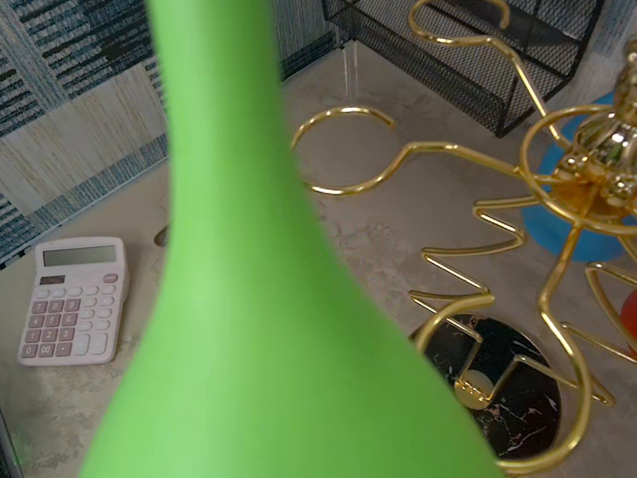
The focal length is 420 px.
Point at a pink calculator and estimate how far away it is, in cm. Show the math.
Pixel: (72, 327)
Edges: (64, 365), (86, 237)
Size in pixels = √((86 − 64)² + (365 − 237)²) = 130 px
Physical size ≈ 14.8 cm
Distance = focal length × physical size / size in pixels = 420 × 14.8 / 130 = 47.8 cm
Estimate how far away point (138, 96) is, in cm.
62.7
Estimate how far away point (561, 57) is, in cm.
48.5
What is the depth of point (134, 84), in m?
0.613
